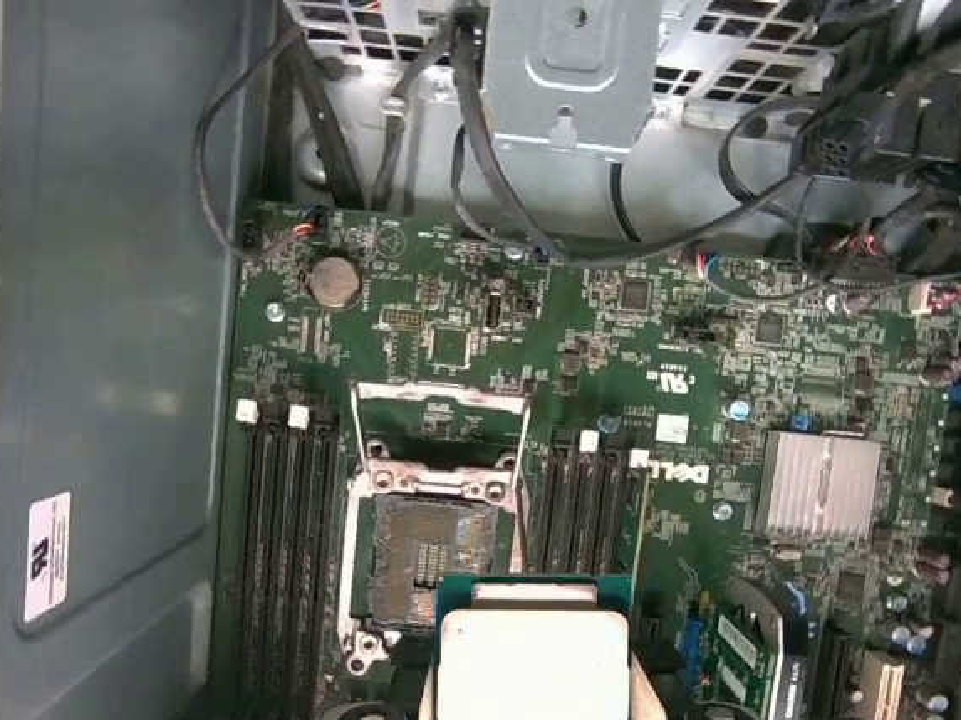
Q: To group a napkin with the finned heatsink, which side of the photo, left or right, should it be placed on?
A: right
Q: The finned heatsink should sit in the middle of the final image. Adding canvas is not allowed, only trimming: which side, left or right?
A: left
